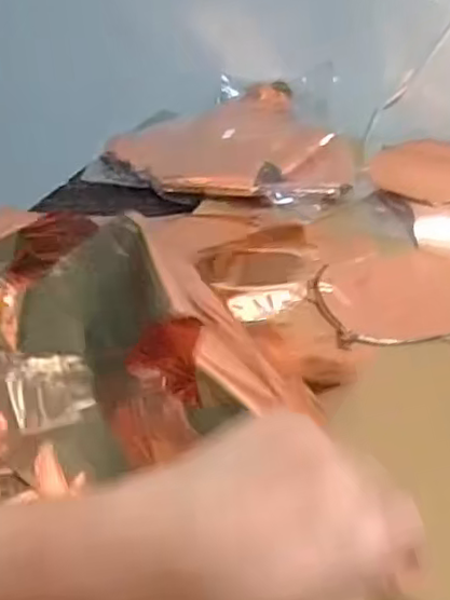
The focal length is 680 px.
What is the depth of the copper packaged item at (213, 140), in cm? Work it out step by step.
Edge pixels: (99, 160), (354, 143)
Physical span: about 32.3 cm
Span in pixels = sqrt((354 - 99)^2 + (160 - 143)^2) = 256 px
Depth = focal length * physical span / span in pixels = 680 * 32.3 / 256 = 85.8 cm
